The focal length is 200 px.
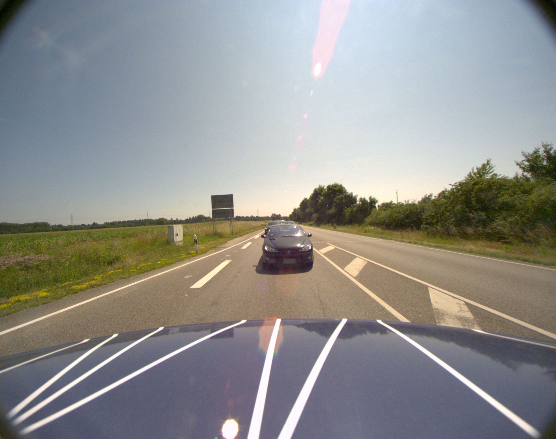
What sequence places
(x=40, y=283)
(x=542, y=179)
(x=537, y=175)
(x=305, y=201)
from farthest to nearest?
(x=305, y=201)
(x=537, y=175)
(x=542, y=179)
(x=40, y=283)

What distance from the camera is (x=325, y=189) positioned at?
181ft

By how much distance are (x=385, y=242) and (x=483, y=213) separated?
6302mm

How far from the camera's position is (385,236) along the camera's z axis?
55.3ft

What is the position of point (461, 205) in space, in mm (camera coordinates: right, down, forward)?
(14108, -1276, 15069)

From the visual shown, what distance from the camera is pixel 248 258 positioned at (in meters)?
8.79

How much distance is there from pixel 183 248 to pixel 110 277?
551 centimetres

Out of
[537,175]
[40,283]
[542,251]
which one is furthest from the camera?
[537,175]

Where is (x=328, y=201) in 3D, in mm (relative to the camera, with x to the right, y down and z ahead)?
(11817, -4829, 46522)

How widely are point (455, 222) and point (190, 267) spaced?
16707 millimetres

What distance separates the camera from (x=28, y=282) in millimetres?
5387

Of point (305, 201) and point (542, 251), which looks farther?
point (305, 201)

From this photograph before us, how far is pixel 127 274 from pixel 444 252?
12856mm

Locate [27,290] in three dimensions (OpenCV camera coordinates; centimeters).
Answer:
(-670, 184, 520)

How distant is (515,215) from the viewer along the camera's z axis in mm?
10814

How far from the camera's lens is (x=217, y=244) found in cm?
1392

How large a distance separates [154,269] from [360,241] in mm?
12087

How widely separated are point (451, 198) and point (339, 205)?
24.1 m

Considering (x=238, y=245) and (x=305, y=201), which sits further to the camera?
(x=305, y=201)

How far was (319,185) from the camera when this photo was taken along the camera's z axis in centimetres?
5544

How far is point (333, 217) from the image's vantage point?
43.8 m

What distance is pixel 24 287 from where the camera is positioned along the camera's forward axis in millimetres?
5295

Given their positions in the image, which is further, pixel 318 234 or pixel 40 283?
pixel 318 234
